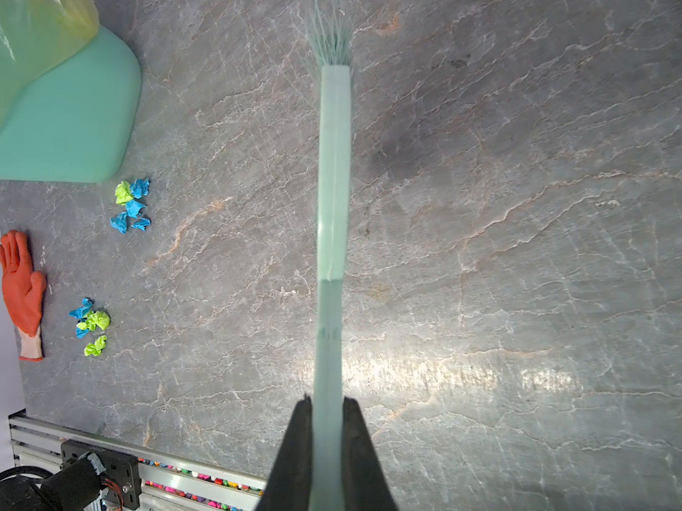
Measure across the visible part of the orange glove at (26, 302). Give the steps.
Real size ≈ 22.4 cm
Opposite edges: (13, 230), (37, 360)
Apparent size = √((37 − 13)² + (360 − 230)²) = 132 px
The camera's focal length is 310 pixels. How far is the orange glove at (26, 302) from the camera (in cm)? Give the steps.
Depth = focal length × real size ÷ apparent size = 310 × 22.4 ÷ 132 = 52.6 cm
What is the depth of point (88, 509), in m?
0.52
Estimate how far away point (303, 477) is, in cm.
6.5
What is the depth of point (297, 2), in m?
0.30
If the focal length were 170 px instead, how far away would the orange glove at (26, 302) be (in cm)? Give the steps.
Depth = focal length × real size ÷ apparent size = 170 × 22.4 ÷ 132 = 28.8 cm
